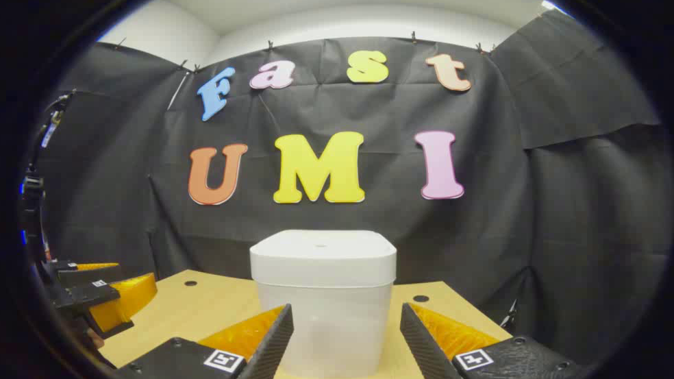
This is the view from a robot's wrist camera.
> What's the z-distance of the spot at [345, 251] from the camera?
A. 14.3 cm
B. 26.5 cm
B
> What's the distance to the spot at [446, 178] from the camera position?
A. 35.5 cm
B. 73.1 cm
C. 150.5 cm
D. 310.0 cm
B
> Work out how far the spot at [248, 301] is from the spot at [204, 229].
A. 42.4 cm
B. 67.3 cm
A
> For this image, determine the depth of the spot at [340, 373].
A. 16.3 cm
B. 25.2 cm
C. 10.5 cm
B
> Along the viewing direction, how far away is the spot at [251, 157]?
A. 175.6 cm
B. 41.4 cm
C. 85.3 cm
C
> how far is the spot at [251, 157] from the spot at [345, 251] in real life
A. 73.0 cm
B. 134.0 cm
A
> Range to the spot at [204, 229]?
A. 80.9 cm
B. 41.7 cm
A
> For this image, determine the depth of the spot at [387, 129].
A. 40.8 cm
B. 57.5 cm
C. 114.3 cm
D. 81.1 cm
D
